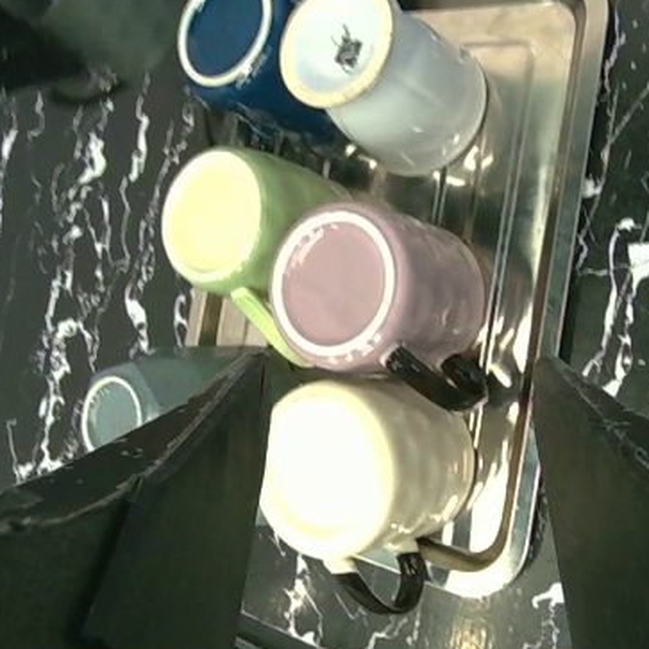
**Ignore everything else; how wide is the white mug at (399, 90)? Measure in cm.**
6.7 centimeters.

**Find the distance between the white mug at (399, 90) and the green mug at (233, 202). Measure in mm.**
105 millimeters.

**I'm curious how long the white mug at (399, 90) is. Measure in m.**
0.119 meters.

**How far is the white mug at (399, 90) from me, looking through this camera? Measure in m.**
0.347 meters.

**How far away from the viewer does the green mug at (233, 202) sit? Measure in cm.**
37.0 centimeters.

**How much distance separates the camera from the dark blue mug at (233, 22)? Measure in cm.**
39.3 centimeters.

